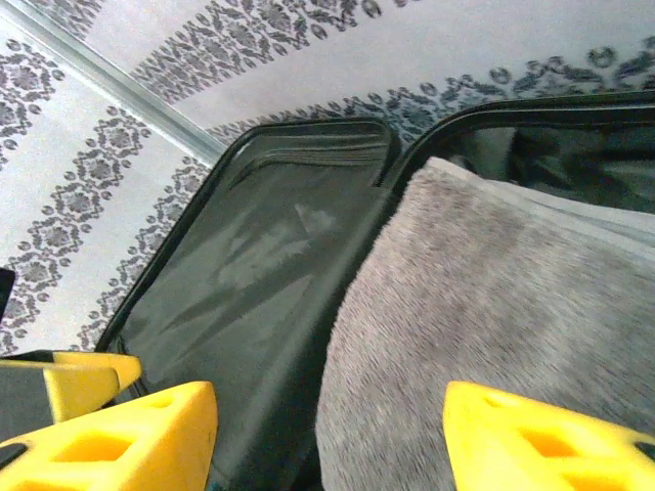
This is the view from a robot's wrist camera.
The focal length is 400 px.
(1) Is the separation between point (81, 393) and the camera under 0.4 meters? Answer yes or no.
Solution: yes
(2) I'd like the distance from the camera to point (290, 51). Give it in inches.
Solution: 14.0 inches
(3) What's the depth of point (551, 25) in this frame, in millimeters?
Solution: 216 millimeters
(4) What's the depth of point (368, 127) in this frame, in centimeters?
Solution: 35.5 centimeters
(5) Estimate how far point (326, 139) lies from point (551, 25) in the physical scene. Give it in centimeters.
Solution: 23.4 centimeters
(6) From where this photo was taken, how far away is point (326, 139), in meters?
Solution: 0.415 meters
